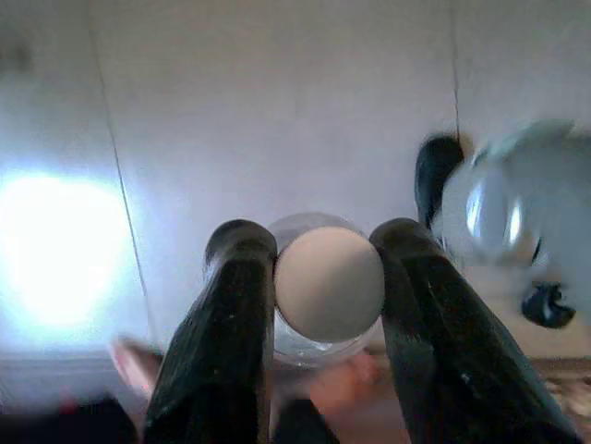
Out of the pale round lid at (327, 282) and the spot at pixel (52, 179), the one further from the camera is the spot at pixel (52, 179).
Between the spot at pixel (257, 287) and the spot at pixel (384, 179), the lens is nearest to the spot at pixel (257, 287).
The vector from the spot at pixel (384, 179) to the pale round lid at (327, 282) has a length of 0.561 metres.
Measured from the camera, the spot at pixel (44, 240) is 0.791 metres away.
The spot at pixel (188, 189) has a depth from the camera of 0.686 metres.
